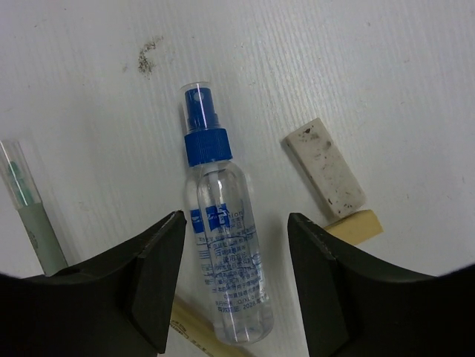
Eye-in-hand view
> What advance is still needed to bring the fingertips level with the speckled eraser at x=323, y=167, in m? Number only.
0.025
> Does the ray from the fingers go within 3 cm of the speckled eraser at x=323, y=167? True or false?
False.
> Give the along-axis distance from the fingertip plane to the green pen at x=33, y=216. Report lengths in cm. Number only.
0.6
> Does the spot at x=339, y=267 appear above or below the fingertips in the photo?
Below.
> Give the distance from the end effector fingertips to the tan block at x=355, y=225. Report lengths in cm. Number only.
6.3
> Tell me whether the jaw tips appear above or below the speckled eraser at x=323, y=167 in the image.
Below.
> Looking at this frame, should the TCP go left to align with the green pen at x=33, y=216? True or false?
True.
